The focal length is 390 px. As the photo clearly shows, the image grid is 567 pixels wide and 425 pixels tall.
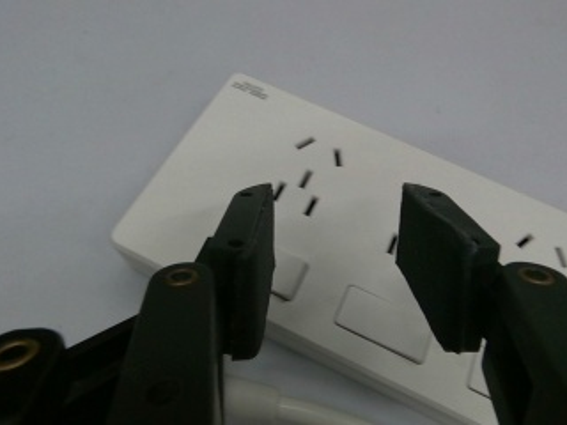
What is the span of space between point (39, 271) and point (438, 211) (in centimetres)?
14.2

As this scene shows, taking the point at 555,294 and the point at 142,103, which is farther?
the point at 142,103

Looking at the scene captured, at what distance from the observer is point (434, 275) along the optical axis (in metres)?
0.083

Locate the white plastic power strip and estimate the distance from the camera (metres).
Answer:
(365, 264), 0.127 metres

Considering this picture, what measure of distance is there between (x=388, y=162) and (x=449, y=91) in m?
0.080

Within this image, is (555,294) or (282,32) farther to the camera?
(282,32)

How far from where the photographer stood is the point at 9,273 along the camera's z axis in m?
0.148

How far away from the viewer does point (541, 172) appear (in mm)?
174

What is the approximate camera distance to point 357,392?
5.14 inches

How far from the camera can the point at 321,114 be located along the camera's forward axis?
0.503 ft

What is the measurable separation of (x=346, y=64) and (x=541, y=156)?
0.353ft

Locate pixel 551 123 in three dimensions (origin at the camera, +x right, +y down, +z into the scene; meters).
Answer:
(0.138, -0.046, 0.187)

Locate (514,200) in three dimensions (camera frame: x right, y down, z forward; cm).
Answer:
(8.7, -0.4, 13.9)

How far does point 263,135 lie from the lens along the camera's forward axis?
0.148 meters

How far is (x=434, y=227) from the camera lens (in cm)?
8.2

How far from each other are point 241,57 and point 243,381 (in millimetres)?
154

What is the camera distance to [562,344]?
0.176ft

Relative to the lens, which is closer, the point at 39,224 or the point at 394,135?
the point at 39,224
